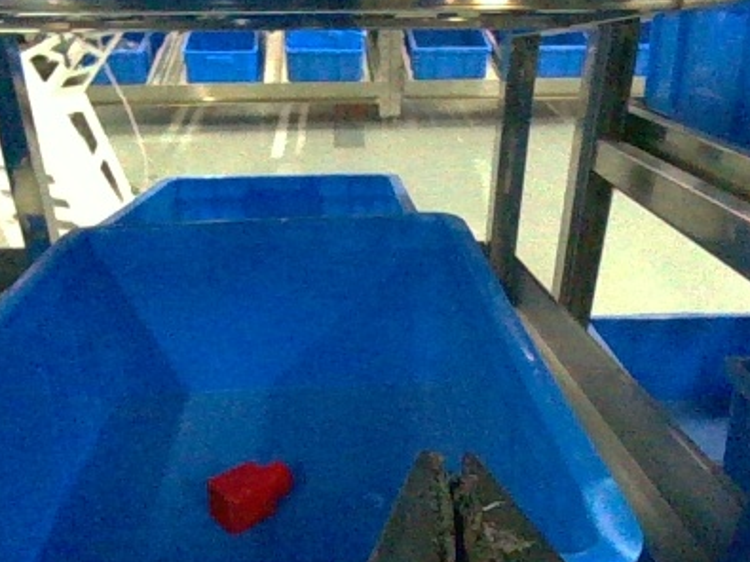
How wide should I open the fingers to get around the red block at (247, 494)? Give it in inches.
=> The red block at (247, 494) measures 1.7 in across.
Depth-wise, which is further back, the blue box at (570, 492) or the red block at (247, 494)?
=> Between the blue box at (570, 492) and the red block at (247, 494), the one lying at greater depth is the red block.
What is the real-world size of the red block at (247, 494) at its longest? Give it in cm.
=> Along its longest axis, the red block at (247, 494) measures 6.4 cm.
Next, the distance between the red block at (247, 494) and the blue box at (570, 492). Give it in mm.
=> The red block at (247, 494) and the blue box at (570, 492) sit about 273 mm from each other.
